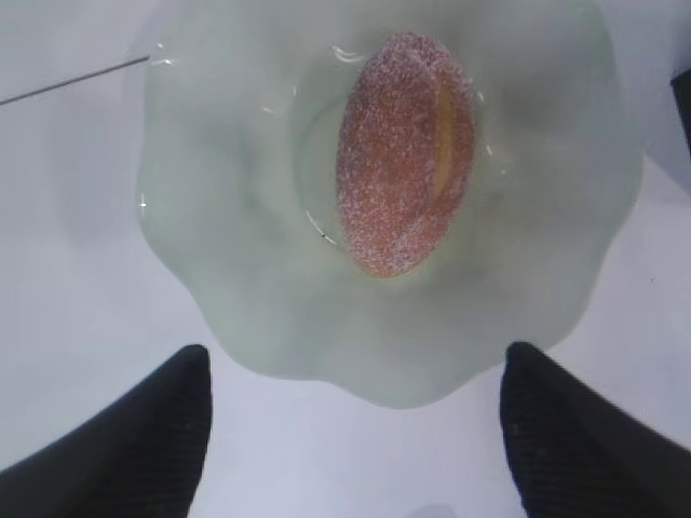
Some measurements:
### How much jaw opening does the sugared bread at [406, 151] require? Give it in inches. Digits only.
2.3

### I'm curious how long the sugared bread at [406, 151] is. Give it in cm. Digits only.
11.3

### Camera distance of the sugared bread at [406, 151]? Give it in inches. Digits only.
8.7

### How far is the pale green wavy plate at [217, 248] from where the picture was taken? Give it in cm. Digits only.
24.8

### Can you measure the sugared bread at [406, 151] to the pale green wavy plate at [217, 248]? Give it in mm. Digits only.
98

